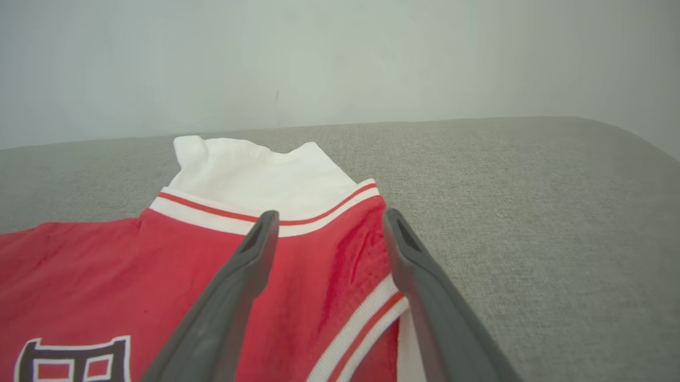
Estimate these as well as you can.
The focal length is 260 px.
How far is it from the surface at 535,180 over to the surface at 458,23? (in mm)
~309 millimetres
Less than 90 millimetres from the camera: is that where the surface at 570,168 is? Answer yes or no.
no
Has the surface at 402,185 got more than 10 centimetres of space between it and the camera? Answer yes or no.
yes
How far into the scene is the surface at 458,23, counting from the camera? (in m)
~0.377 metres
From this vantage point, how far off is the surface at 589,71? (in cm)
~40.0 centimetres
